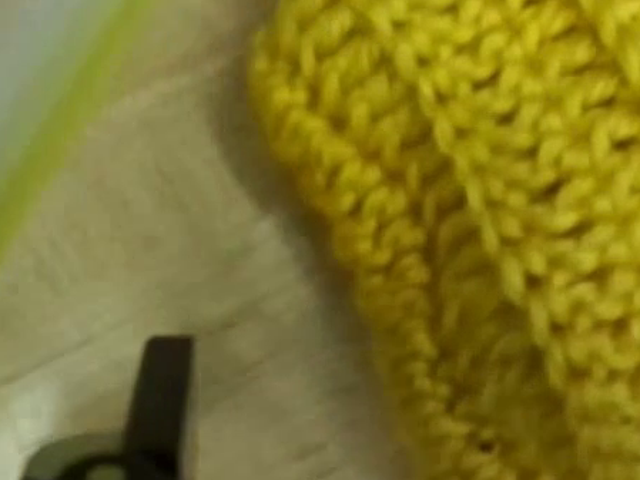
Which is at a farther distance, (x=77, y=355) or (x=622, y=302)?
(x=77, y=355)

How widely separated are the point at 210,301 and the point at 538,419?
5.6cm

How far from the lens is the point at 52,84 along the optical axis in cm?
17.3

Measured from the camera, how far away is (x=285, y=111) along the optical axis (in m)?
0.163

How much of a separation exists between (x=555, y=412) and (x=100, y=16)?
0.318 feet

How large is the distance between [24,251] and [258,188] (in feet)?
0.131

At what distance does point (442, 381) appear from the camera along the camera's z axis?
161 mm

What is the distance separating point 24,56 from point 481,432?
0.096 meters

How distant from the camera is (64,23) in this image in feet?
0.571

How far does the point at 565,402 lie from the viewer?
0.488 feet

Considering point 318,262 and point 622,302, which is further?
point 318,262

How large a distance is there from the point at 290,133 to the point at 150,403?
0.166 feet

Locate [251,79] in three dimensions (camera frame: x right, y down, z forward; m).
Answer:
(-0.011, -0.026, 0.169)

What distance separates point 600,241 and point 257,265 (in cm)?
5.6

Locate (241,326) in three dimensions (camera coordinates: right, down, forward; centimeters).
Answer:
(-1.3, 1.4, 17.3)

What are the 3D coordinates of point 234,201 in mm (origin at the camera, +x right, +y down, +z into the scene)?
(-14, -6, 174)

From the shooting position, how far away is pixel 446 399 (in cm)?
16.1

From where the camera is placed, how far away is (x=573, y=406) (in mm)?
146

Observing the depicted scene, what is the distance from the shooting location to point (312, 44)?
0.160 meters

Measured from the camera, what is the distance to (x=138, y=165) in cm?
17.3

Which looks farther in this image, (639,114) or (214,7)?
(214,7)
